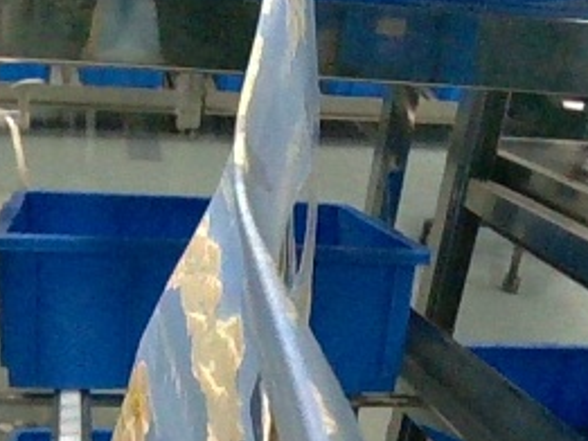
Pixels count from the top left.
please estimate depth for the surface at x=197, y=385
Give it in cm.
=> approx. 12.8 cm
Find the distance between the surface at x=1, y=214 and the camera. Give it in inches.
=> approx. 39.7 in
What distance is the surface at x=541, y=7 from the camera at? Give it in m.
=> approx. 0.490 m
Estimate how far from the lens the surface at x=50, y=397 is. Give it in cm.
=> approx. 104.2 cm
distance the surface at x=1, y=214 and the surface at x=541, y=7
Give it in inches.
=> approx. 27.6 in
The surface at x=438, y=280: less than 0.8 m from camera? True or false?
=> false
